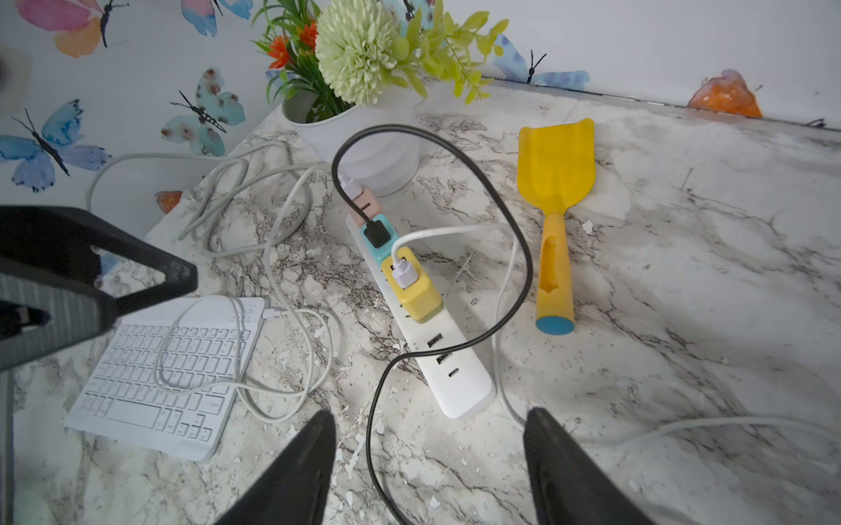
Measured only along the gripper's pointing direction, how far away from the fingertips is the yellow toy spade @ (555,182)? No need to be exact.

9 inches

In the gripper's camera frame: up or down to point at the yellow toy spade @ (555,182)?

up

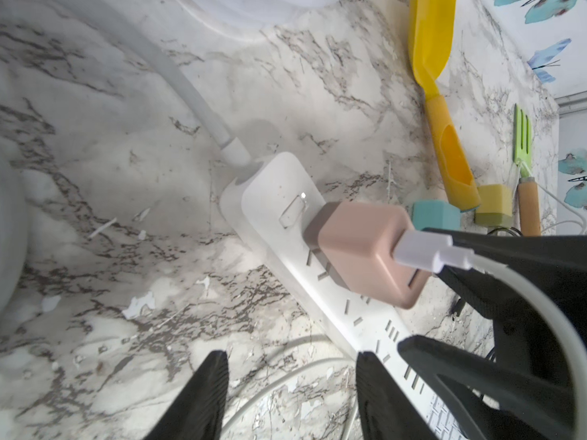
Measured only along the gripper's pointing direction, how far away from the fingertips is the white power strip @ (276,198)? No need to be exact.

2 inches

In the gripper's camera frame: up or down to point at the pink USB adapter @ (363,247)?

up

